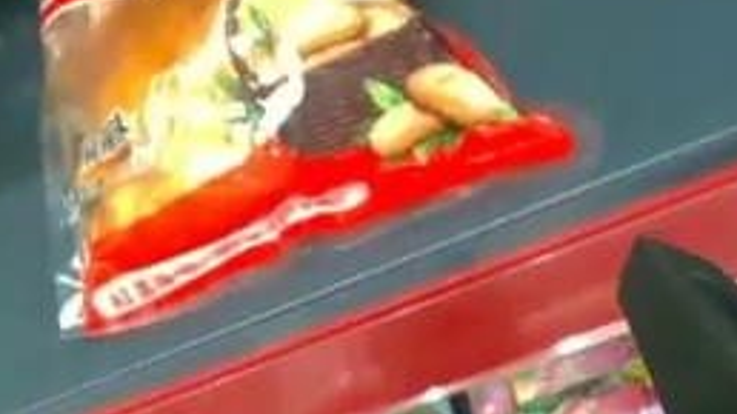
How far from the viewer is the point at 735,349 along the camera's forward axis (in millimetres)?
112

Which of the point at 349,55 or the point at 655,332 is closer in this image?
the point at 655,332

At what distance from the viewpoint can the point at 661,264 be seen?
0.130m

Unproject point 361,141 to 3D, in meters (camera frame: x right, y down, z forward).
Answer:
(-0.004, -0.020, 0.306)

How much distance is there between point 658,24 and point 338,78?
11.3 centimetres

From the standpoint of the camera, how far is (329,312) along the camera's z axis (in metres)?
0.304

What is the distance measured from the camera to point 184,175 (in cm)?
31.2

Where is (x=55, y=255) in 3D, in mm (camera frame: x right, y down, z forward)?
(-120, 18, 349)

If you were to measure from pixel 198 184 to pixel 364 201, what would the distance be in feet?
0.179

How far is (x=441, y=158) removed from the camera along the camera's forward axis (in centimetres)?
31.2

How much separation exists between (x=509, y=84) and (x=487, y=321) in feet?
0.293

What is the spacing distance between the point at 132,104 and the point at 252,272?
0.233 feet

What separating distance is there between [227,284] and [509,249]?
93mm

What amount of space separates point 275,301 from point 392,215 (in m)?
0.047

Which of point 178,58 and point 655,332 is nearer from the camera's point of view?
point 655,332

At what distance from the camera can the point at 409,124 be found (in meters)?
0.306

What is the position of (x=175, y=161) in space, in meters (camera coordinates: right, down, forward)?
(-0.065, -0.015, 0.313)

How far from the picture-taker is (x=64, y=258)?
13.53 inches

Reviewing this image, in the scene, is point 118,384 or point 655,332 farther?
point 118,384

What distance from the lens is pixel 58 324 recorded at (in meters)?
0.340

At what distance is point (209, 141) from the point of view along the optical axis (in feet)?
1.017
